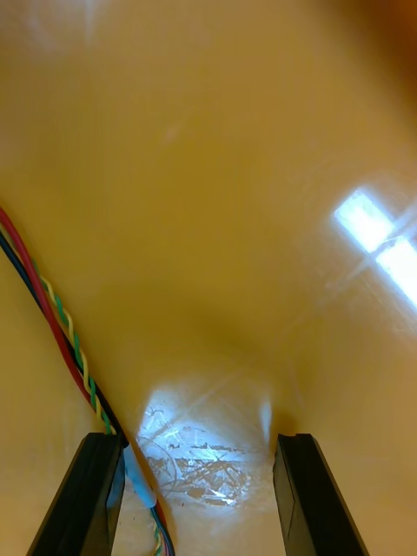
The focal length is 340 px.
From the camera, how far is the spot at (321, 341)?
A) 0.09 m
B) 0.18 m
A) 0.09 m
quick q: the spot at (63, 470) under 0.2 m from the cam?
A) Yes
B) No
A) Yes
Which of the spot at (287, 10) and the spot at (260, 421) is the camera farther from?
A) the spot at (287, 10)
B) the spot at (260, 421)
B) the spot at (260, 421)
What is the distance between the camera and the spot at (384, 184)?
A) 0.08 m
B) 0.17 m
A) 0.08 m
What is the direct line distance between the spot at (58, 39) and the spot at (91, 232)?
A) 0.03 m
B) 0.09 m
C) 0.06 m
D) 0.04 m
D) 0.04 m
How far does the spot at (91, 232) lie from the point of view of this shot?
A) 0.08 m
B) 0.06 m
A) 0.08 m
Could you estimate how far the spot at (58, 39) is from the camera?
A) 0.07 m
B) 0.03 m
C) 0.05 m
A) 0.07 m
